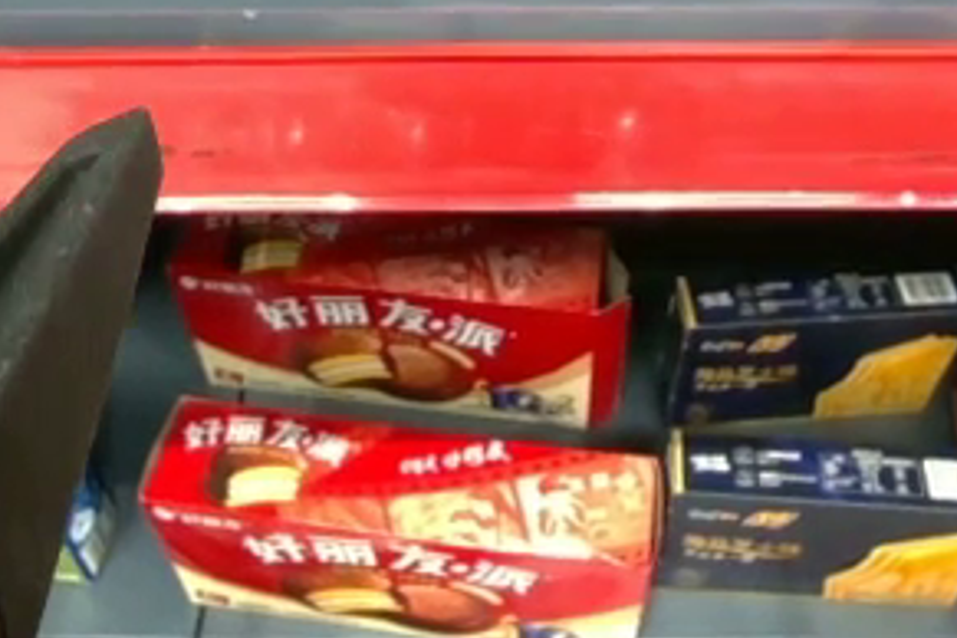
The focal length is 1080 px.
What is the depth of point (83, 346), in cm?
9.6
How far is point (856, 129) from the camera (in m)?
0.255
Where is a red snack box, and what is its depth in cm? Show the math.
Position in the image: (475, 540)
Opposite edges: (141, 496), (653, 563)
Apparent size = sqrt((653 - 141)**2 + (563 - 496)**2) = 516 px
Actual size ~ 23.2 cm
Depth = focal length * actual size / apparent size = 1080 * 23.2 / 516 = 48.6 cm
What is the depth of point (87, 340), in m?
0.097
